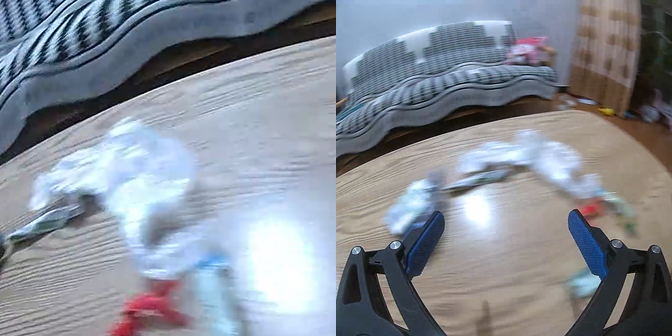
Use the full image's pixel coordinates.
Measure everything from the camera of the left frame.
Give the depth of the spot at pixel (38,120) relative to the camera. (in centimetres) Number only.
104.6

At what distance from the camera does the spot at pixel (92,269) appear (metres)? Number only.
0.315

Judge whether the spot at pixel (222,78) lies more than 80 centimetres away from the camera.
no

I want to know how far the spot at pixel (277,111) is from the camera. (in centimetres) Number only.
35.9

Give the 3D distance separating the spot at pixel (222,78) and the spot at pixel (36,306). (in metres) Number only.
0.321

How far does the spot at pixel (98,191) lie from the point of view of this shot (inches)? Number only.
14.1

